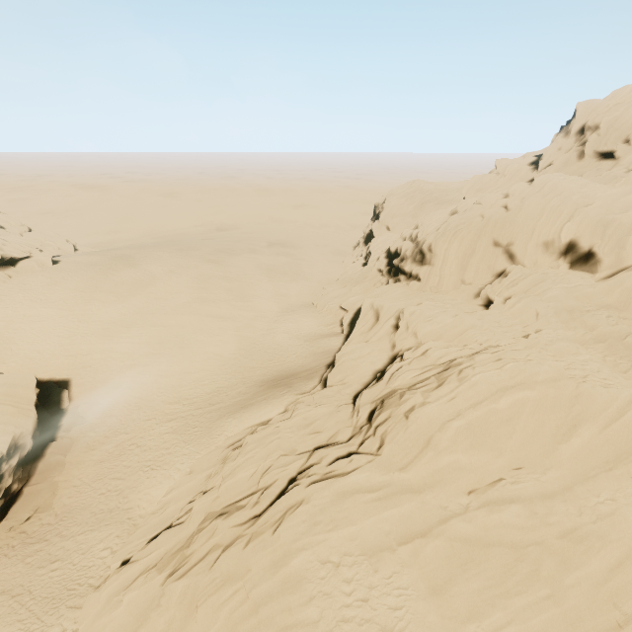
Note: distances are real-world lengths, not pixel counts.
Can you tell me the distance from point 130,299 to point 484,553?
39625mm

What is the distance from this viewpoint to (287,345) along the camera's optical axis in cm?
3662

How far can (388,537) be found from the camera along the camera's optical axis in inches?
455

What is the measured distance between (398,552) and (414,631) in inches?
79.2

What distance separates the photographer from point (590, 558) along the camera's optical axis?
11477 millimetres

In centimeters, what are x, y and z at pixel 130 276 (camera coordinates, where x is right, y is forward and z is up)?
(-2406, 4106, 507)

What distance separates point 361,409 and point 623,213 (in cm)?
2283

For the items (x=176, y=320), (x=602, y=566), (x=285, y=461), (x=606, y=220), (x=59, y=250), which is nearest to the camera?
(x=602, y=566)

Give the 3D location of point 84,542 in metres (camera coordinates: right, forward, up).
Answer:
(-14.06, 19.19, -13.76)

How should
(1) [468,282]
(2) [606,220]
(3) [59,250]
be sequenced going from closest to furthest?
(2) [606,220], (1) [468,282], (3) [59,250]

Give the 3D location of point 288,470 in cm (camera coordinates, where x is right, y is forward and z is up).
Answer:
(-135, 1570, -768)

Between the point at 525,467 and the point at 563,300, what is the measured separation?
1343 centimetres

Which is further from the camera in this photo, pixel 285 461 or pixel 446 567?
pixel 285 461

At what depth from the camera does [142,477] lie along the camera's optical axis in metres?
22.5

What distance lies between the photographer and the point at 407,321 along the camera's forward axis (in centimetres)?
2348

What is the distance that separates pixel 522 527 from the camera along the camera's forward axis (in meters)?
11.7

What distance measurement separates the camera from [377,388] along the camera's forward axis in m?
18.1

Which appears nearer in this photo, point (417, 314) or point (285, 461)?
point (285, 461)

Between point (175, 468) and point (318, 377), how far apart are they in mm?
13299

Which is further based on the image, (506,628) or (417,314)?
(417,314)

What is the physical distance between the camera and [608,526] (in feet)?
38.0

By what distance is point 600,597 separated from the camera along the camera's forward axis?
11320 millimetres

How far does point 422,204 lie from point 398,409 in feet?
153
